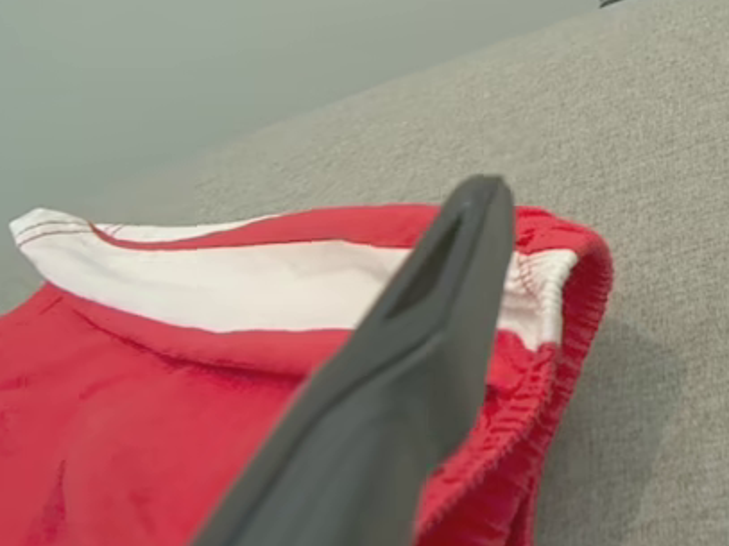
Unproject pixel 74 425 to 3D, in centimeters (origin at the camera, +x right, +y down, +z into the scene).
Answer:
(-8.5, 4.5, 32.4)

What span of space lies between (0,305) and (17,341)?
0.350ft

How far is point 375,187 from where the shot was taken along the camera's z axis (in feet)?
1.240

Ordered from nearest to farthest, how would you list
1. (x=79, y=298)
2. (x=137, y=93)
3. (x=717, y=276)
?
1. (x=717, y=276)
2. (x=79, y=298)
3. (x=137, y=93)

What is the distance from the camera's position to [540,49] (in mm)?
413

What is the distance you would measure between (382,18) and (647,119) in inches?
21.13

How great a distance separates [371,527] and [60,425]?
0.281m

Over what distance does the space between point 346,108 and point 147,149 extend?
1.749 ft

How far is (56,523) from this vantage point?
0.302m

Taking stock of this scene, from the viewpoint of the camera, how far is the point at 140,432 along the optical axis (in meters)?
0.295

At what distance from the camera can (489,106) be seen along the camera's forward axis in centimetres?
38.6

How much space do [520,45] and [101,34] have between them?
0.565 m

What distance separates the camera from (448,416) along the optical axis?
0.091 m

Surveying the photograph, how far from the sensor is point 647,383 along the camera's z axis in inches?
8.79

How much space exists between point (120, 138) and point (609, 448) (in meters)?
0.828

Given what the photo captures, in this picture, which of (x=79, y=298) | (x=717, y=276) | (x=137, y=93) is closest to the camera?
(x=717, y=276)

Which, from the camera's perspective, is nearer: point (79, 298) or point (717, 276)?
point (717, 276)

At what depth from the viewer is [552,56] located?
39.6 cm

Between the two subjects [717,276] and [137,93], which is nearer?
[717,276]

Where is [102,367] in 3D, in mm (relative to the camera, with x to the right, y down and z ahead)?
(-85, 31, 356)

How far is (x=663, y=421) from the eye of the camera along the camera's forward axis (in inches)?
8.39

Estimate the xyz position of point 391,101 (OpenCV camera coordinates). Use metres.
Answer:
(0.012, -0.085, 0.455)
